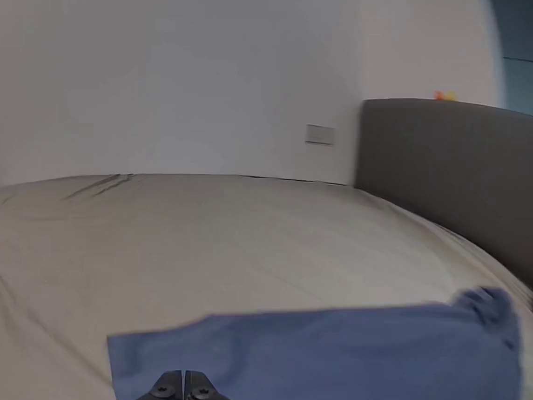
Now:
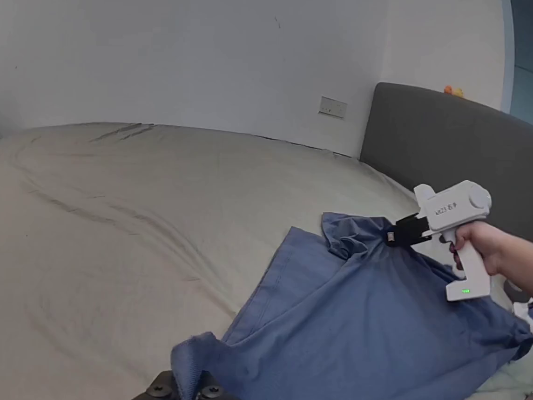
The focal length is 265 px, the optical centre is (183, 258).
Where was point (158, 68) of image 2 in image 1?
[132, 113]
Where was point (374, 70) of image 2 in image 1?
[355, 88]
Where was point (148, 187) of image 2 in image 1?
[110, 260]
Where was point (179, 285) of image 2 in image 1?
out of view
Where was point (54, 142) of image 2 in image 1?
[24, 202]
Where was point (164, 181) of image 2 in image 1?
[131, 249]
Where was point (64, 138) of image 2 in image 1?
[34, 198]
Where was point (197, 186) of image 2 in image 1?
[170, 253]
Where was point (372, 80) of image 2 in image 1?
[355, 99]
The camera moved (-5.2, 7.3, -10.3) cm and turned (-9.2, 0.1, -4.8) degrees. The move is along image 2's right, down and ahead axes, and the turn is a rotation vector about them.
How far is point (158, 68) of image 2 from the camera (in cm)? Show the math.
In image 1: (132, 113)
Lens distortion: too large to triangulate
Depth by eye ~ 108.4 cm
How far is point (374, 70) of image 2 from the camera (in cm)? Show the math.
In image 1: (355, 88)
Lens distortion: too large to triangulate
Depth by eye ~ 99.0 cm
